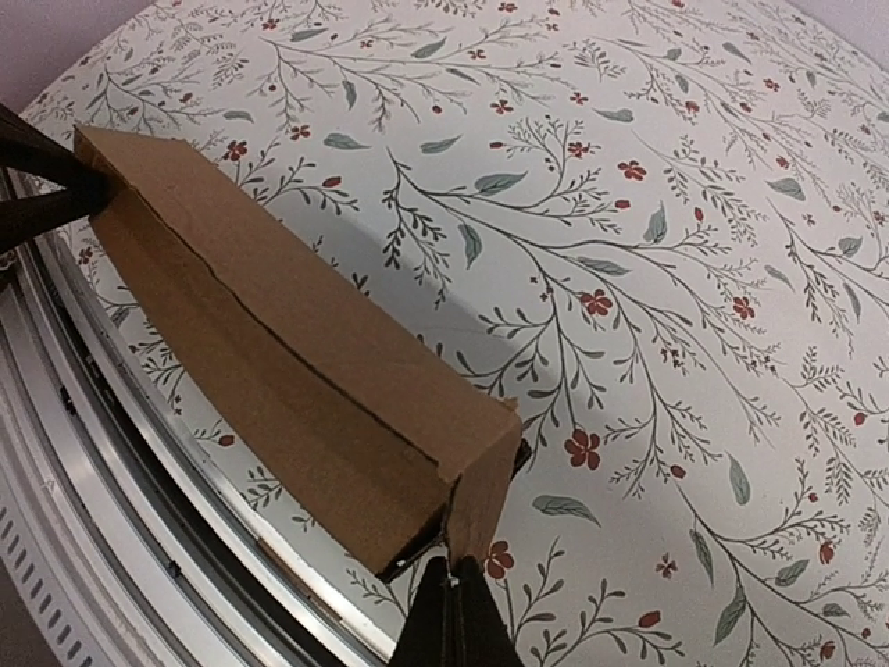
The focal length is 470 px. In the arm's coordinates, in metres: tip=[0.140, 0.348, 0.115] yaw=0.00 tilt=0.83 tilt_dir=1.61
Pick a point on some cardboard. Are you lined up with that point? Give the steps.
Cardboard: pixel (386, 466)
Where the gripper would land if lowered straight down: (463, 546)
Error right in the picture ≈ -0.017 m
Error up in the picture ≈ 0.027 m
Picture right, in the arm's axes = (cos(yaw), sin(yaw)) = (cos(0.00), sin(0.00)) = (1.000, 0.000)
Picture up, in the arm's axes = (-sin(yaw), cos(yaw)) = (0.000, 1.000)
Move = error right × picture right + error up × picture up = -0.017 × (1.000, 0.000) + 0.027 × (0.000, 1.000) = (-0.017, 0.027) m
Target = tip + move = (0.140, 0.348) + (-0.017, 0.027) = (0.123, 0.375) m
Distance to move = √((-0.017)² + 0.027²) = 0.032 m
Lined up (within 0.02 m)? 0.032 ≥ 0.02, so no
